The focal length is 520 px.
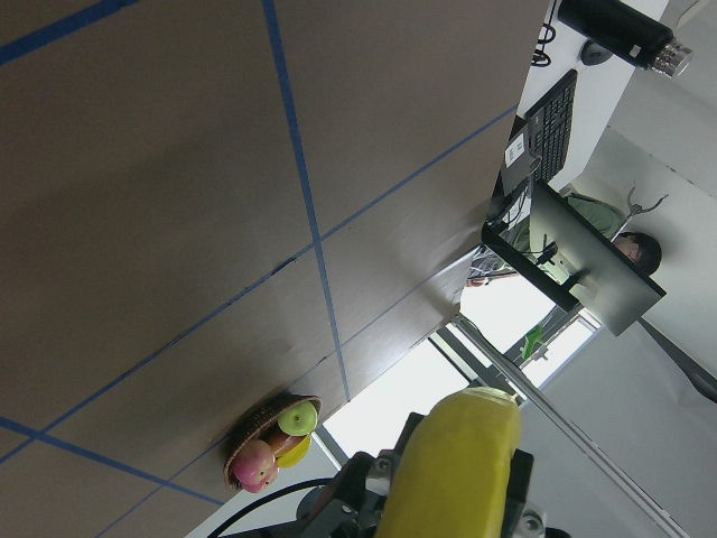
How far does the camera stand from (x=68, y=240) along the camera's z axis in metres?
0.431

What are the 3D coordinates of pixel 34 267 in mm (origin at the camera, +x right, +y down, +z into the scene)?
(-266, -3, 426)

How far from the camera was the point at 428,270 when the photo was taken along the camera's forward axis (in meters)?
1.072

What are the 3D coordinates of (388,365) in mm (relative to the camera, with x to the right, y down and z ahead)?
(79, 252, 1384)

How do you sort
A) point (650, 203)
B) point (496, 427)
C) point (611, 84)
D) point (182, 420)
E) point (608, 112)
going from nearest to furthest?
point (496, 427)
point (182, 420)
point (611, 84)
point (608, 112)
point (650, 203)

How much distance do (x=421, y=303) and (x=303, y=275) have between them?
1.681 ft

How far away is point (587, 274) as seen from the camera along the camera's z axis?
115.9cm

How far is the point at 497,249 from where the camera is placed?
1.277 m

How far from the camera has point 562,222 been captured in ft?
3.496

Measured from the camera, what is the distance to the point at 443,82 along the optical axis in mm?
635

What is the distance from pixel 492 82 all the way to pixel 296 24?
37.1 centimetres

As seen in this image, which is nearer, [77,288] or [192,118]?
[192,118]

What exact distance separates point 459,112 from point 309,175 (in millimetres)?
255

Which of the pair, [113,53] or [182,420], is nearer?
[113,53]

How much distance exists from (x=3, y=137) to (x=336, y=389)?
0.977 m

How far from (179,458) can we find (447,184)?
654mm

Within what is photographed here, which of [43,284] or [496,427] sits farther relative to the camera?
[43,284]

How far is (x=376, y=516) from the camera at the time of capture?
23.0cm

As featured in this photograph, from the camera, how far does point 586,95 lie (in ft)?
4.205

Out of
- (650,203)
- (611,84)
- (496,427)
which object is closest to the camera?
(496,427)

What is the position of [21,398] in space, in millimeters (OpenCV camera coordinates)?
(-342, 129, 525)

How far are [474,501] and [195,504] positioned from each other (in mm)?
1132

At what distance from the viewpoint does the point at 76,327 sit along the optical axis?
20.06 inches
